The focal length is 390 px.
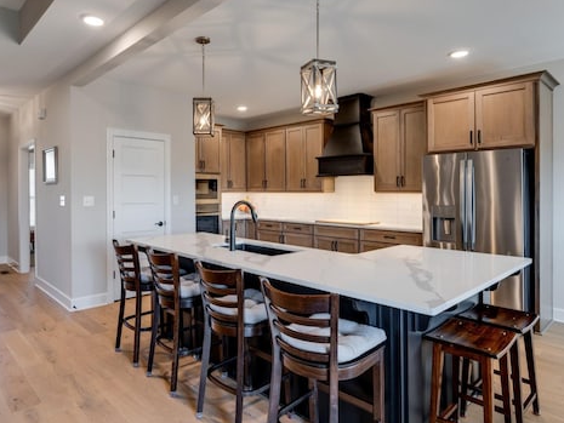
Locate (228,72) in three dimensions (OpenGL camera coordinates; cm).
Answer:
(-58, 150, -419)

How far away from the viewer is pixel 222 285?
2.12 metres

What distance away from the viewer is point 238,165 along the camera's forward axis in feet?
21.6

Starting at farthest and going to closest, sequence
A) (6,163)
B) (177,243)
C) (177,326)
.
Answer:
(6,163) → (177,243) → (177,326)

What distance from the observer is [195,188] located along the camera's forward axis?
5.68 meters

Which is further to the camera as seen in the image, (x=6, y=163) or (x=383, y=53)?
(x=6, y=163)

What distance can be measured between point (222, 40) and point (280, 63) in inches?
33.4

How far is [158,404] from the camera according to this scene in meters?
2.38

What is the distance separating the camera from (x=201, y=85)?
465cm

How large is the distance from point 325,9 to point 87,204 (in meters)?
3.11

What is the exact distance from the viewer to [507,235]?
3842mm

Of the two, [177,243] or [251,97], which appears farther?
[251,97]

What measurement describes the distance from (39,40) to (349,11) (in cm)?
253

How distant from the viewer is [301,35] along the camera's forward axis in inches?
130

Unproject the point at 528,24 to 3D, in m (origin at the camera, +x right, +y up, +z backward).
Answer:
(1.91, 1.47, -3.30)

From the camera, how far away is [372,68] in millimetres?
4262

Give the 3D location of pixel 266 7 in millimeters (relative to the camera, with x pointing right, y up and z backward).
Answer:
(-118, 1439, -2773)

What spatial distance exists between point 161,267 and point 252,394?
1002mm

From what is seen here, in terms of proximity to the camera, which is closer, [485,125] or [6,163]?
[485,125]

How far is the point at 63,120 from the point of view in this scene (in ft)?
13.6

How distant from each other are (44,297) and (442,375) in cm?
440

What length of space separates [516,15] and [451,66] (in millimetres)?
1149

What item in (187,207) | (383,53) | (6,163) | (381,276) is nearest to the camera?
(381,276)
